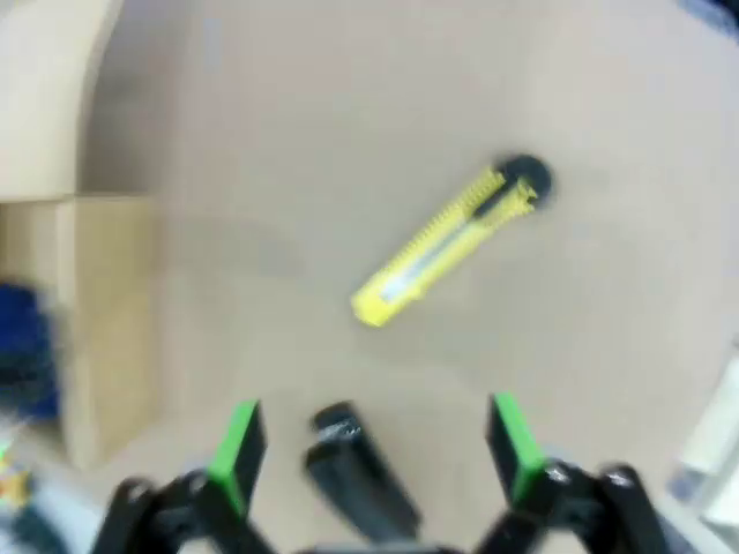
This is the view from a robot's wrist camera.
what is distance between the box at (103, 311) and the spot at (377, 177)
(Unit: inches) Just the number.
7.9
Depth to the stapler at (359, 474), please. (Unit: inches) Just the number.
9.7
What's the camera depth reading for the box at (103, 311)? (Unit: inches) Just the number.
9.4
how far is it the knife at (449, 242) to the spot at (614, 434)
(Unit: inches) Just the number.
7.6
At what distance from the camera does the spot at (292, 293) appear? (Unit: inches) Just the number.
10.4
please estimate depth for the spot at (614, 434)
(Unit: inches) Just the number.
10.3
